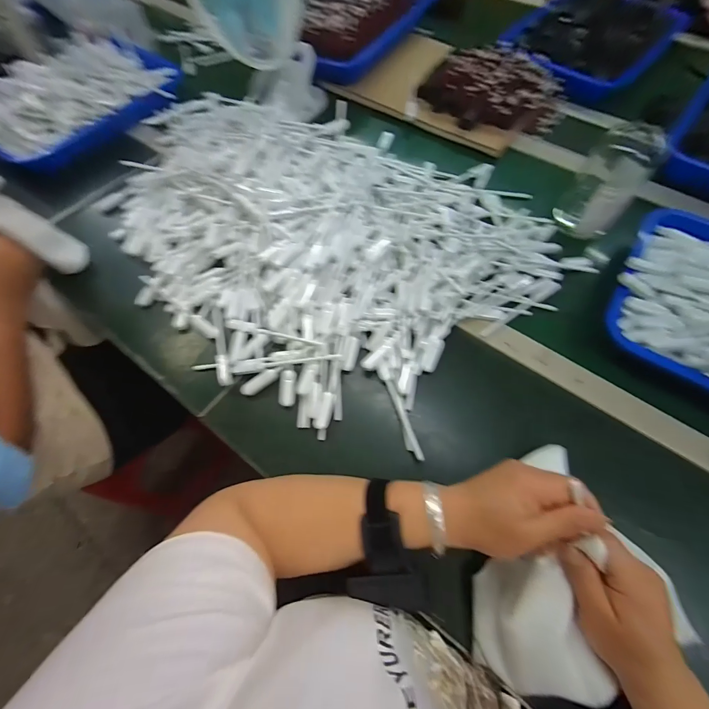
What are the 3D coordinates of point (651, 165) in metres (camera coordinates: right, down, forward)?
(0.375, -0.239, 0.422)

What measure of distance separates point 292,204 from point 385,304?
20.3 cm

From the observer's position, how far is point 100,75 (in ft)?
2.08

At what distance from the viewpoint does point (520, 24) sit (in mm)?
752

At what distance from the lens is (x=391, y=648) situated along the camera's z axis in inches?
9.63

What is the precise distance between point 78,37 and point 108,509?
1.17 m

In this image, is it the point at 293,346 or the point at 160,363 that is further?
the point at 160,363

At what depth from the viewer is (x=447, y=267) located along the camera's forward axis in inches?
18.19

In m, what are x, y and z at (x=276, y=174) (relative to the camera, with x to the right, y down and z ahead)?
(-0.122, -0.281, 0.520)

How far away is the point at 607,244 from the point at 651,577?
1.746 feet

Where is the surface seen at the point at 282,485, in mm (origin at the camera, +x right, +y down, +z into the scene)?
(-67, 122, 310)

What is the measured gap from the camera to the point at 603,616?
0.25m

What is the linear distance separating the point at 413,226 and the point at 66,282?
535mm

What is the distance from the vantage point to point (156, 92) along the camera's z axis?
25.54 inches

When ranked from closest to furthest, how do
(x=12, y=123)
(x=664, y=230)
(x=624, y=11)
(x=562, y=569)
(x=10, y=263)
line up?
(x=562, y=569) < (x=10, y=263) < (x=664, y=230) < (x=12, y=123) < (x=624, y=11)

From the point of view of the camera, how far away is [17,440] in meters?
0.47

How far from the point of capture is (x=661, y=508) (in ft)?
1.21

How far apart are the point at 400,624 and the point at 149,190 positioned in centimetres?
69.1

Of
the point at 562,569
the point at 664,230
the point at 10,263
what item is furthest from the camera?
the point at 664,230

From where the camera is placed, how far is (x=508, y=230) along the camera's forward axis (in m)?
0.51

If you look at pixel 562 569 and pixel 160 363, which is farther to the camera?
pixel 160 363

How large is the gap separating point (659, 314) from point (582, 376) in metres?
0.11

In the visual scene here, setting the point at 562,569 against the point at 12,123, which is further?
the point at 12,123
